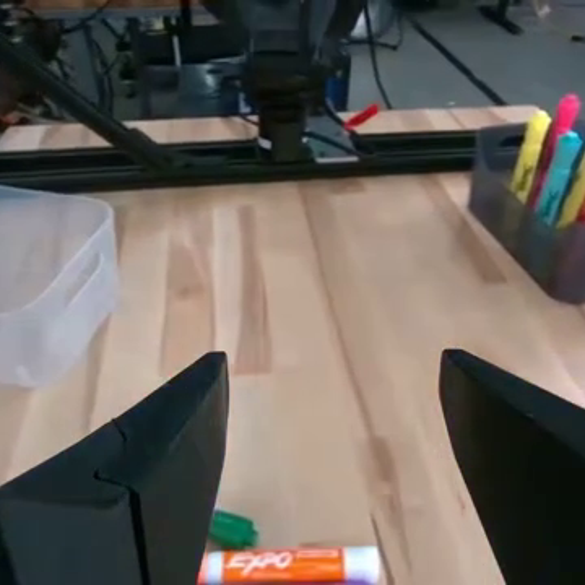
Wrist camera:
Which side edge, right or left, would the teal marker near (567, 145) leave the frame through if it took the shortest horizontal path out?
right
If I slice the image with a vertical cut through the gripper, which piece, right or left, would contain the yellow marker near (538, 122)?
right
